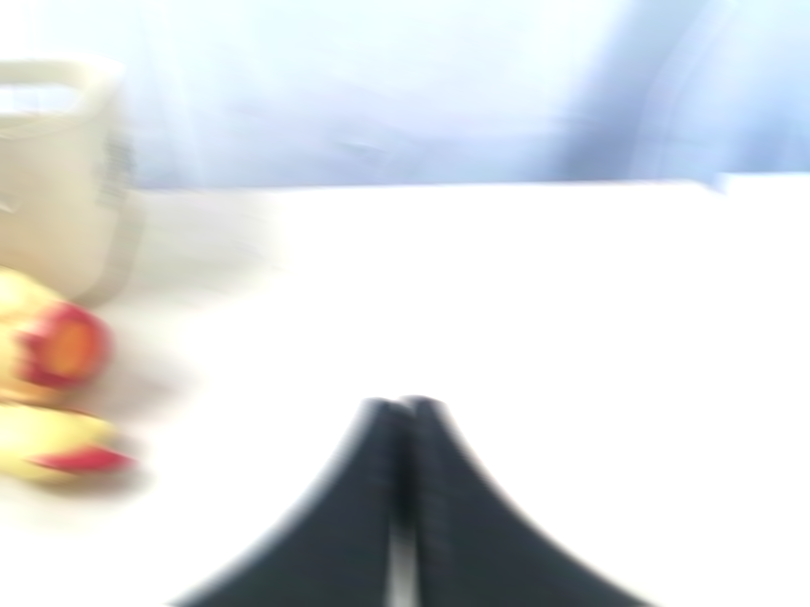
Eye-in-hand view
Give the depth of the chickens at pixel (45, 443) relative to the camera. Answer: Approx. 32.7 centimetres.
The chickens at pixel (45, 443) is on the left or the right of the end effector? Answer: Left.
